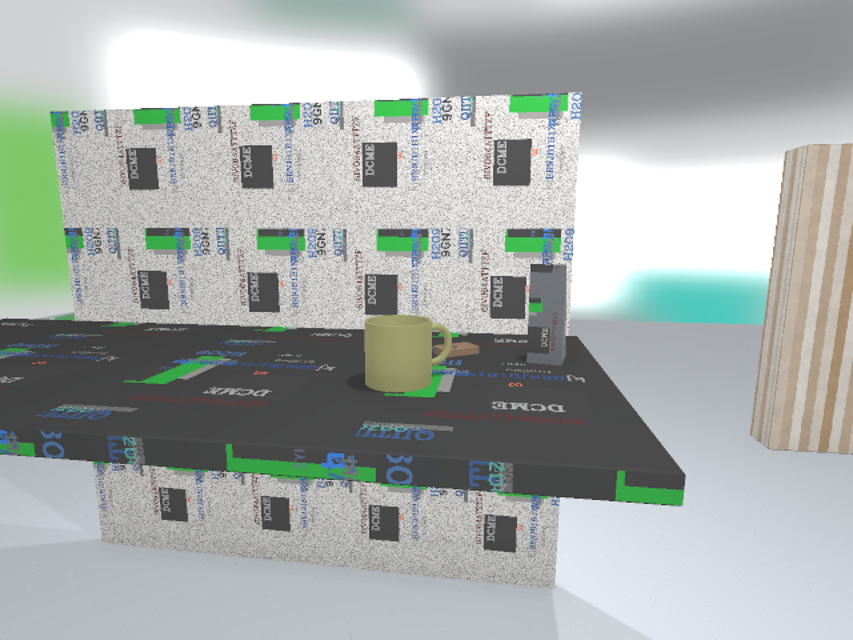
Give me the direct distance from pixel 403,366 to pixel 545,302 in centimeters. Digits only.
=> 24.0
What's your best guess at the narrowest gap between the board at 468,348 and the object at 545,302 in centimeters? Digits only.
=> 7.8
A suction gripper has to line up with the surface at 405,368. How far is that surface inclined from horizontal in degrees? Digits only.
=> 90
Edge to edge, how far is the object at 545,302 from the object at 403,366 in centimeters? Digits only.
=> 12.7
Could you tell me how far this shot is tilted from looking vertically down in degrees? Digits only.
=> 80
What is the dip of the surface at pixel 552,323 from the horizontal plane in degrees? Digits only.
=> 90
